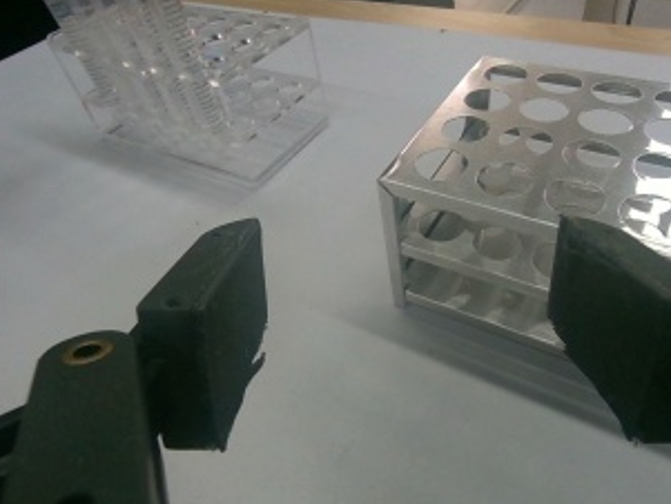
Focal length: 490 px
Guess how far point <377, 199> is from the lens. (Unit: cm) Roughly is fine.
28 centimetres
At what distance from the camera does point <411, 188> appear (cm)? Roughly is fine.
17 centimetres
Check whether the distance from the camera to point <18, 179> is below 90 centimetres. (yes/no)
Yes
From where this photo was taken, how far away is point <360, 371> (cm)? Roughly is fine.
20 centimetres
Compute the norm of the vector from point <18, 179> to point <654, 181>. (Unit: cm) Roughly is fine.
38 centimetres
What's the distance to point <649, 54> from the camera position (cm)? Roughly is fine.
35 centimetres
